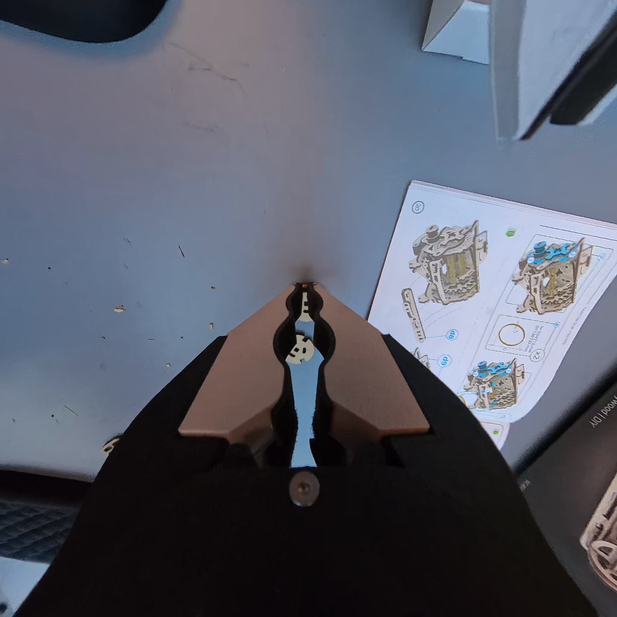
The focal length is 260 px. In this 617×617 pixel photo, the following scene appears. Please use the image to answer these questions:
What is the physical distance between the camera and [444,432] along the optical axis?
6.4 centimetres

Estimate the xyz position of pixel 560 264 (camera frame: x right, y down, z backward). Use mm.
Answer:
(152, -27, -156)

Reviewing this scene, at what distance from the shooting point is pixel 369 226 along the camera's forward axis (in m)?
0.15

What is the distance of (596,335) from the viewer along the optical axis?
17.7 centimetres

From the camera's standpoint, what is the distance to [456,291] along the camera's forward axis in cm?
16.4

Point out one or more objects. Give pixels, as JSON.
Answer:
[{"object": "small wooden disc", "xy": [305, 305]}]

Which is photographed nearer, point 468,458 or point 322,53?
point 468,458

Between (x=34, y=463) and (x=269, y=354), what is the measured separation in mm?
302

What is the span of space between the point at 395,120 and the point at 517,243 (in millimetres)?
99

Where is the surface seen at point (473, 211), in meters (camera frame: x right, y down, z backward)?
(0.091, -0.054, -0.143)

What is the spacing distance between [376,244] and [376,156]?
0.04 meters

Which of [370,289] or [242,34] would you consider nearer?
[242,34]

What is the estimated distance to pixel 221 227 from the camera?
5.79 inches

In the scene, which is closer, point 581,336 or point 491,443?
point 491,443

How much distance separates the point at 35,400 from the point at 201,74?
10.09 inches

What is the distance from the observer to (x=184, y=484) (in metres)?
0.05

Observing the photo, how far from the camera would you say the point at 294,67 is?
0.383 ft

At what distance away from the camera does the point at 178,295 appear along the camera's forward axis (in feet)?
0.54
